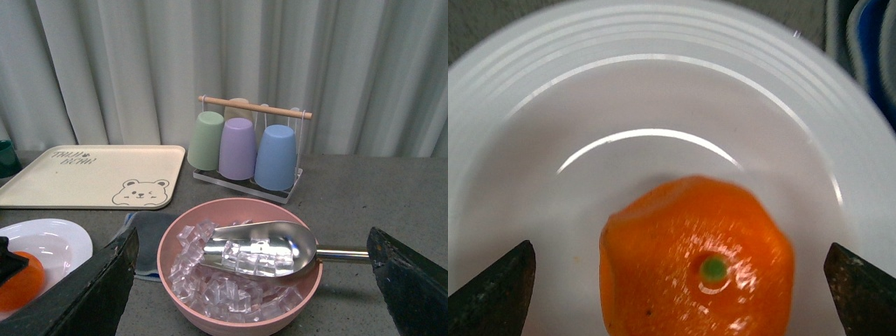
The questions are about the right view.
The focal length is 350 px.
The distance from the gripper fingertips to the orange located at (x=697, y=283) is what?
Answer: Approximately 0.4 inches.
